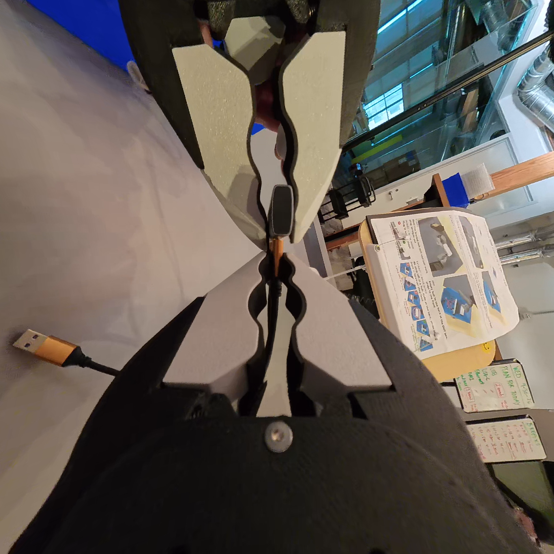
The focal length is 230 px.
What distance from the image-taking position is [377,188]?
440.9 cm

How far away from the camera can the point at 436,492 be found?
42 millimetres

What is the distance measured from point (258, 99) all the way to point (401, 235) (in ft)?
1.44

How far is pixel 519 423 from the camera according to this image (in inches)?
49.06

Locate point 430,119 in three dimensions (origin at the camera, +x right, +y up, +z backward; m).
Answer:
(2.804, 2.877, -4.234)

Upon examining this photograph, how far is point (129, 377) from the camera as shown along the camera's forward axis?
0.07m

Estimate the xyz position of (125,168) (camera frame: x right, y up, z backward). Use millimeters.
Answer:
(-161, 115, -247)

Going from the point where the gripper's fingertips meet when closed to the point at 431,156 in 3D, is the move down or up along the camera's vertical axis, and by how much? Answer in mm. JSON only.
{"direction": "up", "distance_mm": 2164}

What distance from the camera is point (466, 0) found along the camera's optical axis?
146.74 inches

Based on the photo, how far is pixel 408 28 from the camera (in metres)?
4.67

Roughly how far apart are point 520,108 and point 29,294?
4844mm

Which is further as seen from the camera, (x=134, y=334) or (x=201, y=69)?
(x=134, y=334)

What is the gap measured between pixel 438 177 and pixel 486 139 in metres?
3.68

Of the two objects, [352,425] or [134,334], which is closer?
[352,425]

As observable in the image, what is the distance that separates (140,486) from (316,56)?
0.458 ft

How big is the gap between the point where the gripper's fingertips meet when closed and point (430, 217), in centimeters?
48.5

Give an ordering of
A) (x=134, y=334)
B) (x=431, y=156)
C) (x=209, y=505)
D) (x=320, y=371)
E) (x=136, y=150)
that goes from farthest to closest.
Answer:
(x=431, y=156), (x=136, y=150), (x=134, y=334), (x=320, y=371), (x=209, y=505)

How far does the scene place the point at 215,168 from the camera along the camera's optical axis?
106 mm

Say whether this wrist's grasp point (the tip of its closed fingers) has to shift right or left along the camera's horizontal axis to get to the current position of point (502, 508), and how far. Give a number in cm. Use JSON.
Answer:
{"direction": "right", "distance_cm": 4.2}

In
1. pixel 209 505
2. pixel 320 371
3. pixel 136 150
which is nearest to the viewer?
pixel 209 505

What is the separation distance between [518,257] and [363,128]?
3.20 metres

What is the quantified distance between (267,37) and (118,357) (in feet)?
0.77

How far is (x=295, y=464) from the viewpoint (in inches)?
1.80

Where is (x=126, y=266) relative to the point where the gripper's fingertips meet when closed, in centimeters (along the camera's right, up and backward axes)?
(-14.4, -0.5, -6.9)

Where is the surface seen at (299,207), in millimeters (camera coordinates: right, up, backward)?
(12, 37, -123)

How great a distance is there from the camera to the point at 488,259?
573mm

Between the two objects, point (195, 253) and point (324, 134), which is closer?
point (324, 134)
